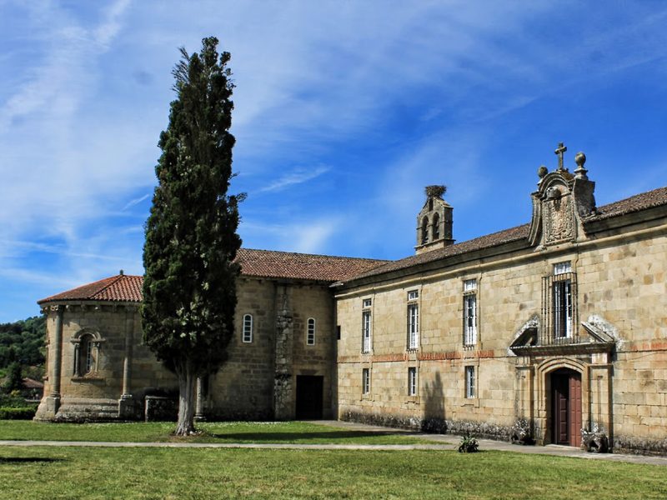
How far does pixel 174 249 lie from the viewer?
24.7m

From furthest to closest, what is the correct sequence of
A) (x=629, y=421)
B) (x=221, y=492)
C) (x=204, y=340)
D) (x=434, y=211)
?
(x=434, y=211) > (x=204, y=340) > (x=629, y=421) > (x=221, y=492)

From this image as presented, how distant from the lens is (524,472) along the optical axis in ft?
52.5

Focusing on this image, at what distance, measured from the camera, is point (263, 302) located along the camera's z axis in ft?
120

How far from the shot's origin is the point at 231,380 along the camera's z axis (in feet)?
117

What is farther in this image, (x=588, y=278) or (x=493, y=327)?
(x=493, y=327)

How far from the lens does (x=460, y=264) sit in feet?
92.0

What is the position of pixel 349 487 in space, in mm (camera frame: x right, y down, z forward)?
(289, 4215, 13789)

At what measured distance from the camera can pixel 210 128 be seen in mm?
25406

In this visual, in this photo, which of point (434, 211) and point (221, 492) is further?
point (434, 211)

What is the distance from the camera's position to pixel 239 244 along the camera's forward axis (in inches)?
1008

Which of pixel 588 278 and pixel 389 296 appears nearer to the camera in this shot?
pixel 588 278

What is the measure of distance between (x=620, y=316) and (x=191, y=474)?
40.0 ft

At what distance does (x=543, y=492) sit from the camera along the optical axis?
13398 millimetres

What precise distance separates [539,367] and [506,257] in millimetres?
3965

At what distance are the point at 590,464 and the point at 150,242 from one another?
14.9 metres

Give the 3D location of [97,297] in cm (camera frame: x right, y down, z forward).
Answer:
(-1040, 207, 3412)

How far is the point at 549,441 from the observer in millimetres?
23234

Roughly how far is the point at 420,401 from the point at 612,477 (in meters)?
14.8

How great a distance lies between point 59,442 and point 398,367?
1411cm

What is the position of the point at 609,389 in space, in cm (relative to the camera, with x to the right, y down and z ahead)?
(740, 375, 2084)

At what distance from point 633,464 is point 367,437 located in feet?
34.8

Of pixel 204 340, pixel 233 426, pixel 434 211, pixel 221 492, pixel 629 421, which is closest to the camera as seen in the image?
pixel 221 492
